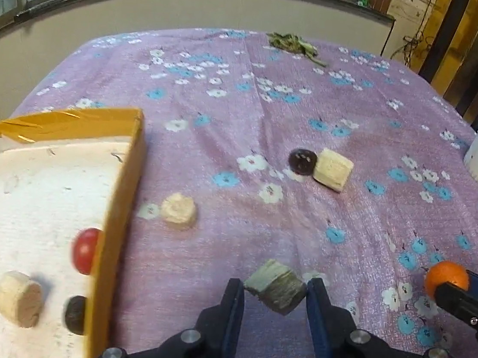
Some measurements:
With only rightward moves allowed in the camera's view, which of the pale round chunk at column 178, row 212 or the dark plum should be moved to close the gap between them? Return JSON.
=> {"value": "the pale round chunk"}
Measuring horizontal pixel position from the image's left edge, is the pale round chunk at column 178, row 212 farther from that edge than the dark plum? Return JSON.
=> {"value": "no"}
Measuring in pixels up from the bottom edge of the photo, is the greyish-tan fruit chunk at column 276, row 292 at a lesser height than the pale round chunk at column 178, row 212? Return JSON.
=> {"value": "yes"}
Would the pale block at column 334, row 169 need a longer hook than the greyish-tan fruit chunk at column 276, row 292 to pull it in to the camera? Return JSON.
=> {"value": "yes"}
